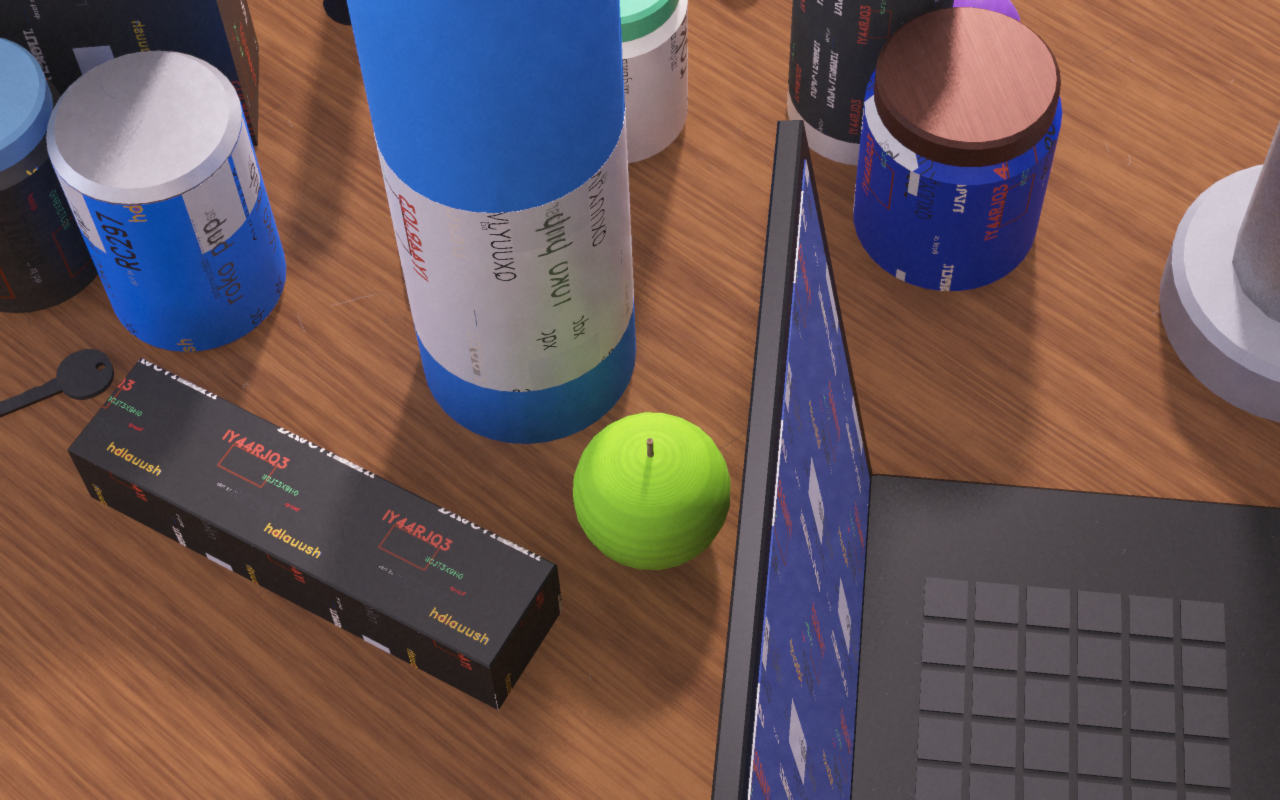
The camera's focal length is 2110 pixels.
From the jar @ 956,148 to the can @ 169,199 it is 29.5cm.
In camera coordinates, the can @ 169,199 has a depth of 78.3cm.
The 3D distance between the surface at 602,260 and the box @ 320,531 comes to 14.6cm.
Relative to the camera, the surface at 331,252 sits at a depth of 89.8cm.
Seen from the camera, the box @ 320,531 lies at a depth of 78.4cm.
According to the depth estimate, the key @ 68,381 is 86.4cm from the camera.
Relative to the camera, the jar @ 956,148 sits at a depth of 79.8cm.
